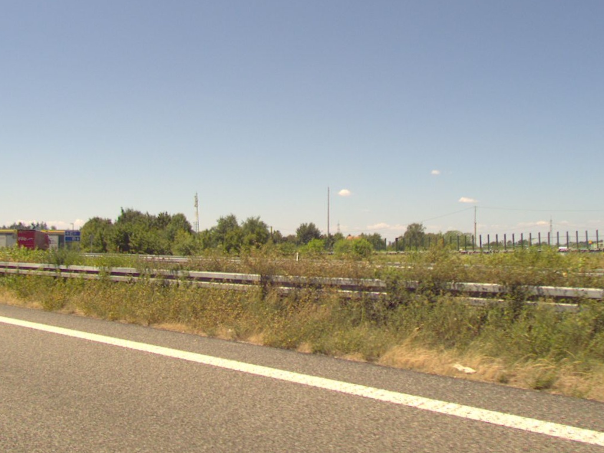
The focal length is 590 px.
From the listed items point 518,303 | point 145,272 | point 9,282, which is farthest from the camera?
point 9,282

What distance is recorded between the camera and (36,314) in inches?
448

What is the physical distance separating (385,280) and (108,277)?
7087 mm

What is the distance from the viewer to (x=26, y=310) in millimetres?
12152

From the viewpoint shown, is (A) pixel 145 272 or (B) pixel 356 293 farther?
(A) pixel 145 272

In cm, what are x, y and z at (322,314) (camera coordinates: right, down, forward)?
(33, 139, 948)

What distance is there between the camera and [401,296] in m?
8.37

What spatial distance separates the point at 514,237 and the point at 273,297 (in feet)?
128

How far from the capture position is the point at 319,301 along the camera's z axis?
30.2 feet

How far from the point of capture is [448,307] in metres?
7.82

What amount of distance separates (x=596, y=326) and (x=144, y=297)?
778 centimetres

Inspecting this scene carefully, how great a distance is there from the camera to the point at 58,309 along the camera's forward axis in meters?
11.9

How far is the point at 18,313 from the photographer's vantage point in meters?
11.4

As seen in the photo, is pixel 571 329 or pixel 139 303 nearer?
pixel 571 329

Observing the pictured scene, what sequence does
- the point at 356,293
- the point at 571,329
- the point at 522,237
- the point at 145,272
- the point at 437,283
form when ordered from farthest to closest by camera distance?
the point at 522,237, the point at 145,272, the point at 356,293, the point at 437,283, the point at 571,329

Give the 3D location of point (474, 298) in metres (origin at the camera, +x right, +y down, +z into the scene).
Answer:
(2.14, 0.88, 7.40)

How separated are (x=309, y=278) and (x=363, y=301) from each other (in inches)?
47.5

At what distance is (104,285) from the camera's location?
13222 mm

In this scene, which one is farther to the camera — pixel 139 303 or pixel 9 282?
pixel 9 282

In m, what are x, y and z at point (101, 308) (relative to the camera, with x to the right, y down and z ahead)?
(-3.74, 1.50, 10.86)

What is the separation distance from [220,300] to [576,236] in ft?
124

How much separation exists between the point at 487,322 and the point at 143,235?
74525 mm

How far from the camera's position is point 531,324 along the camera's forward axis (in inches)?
275
